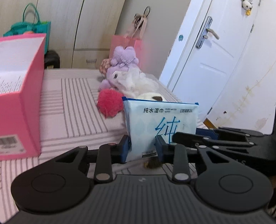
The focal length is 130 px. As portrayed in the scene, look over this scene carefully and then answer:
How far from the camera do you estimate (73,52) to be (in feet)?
3.022

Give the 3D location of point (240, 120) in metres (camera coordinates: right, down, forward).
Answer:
(1.127, 0.106, 1.165)

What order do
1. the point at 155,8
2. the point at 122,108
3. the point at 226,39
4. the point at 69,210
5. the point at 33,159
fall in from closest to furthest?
the point at 69,210, the point at 33,159, the point at 122,108, the point at 155,8, the point at 226,39

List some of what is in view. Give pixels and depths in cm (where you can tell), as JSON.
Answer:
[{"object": "red pom", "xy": [110, 102], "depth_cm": 25.3}, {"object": "white mesh puff", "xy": [138, 84]}, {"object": "purple plush", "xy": [122, 62], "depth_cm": 28.6}, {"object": "open pink box", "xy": [17, 96]}, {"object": "white door", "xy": [212, 49], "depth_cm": 75.1}]

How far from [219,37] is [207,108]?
0.815m

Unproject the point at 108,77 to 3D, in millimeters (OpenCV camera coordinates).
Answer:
(-70, -79, 299)

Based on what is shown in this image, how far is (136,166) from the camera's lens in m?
0.197

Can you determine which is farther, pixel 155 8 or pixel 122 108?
pixel 155 8

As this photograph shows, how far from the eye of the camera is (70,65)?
0.980 m

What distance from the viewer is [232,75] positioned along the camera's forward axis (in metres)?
1.151

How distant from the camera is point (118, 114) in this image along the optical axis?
0.919 feet

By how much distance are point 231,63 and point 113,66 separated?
1232mm

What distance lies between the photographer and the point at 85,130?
219mm

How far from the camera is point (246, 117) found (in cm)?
110.0

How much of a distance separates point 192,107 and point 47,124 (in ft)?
0.783

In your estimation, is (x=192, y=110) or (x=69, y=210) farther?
(x=192, y=110)

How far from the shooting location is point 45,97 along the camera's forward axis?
240 millimetres

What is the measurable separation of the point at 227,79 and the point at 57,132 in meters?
1.497
